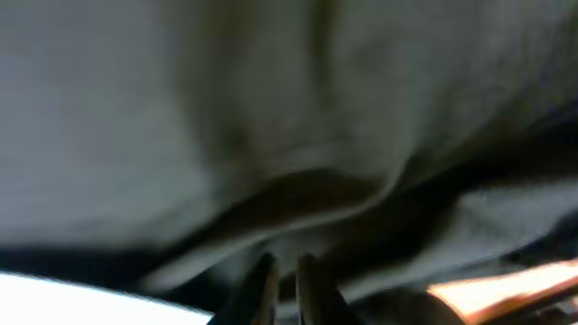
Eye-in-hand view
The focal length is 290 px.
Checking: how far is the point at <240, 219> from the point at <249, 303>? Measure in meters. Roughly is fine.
0.07 m
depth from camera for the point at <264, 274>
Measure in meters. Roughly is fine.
0.08 m
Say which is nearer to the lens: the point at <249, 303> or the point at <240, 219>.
the point at <249, 303>
